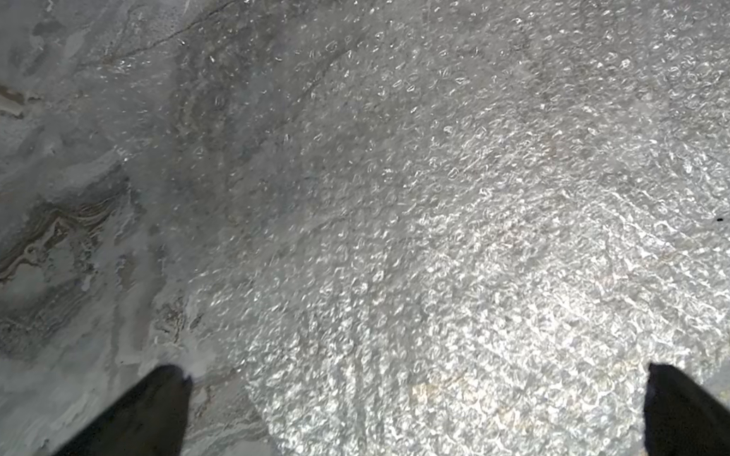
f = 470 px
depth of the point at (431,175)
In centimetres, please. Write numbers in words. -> Twenty-six centimetres.
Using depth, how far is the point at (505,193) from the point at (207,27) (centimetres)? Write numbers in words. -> Nineteen centimetres.
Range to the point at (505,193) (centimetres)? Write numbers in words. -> Twenty-six centimetres.
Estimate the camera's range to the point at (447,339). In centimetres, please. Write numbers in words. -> Twenty-six centimetres.
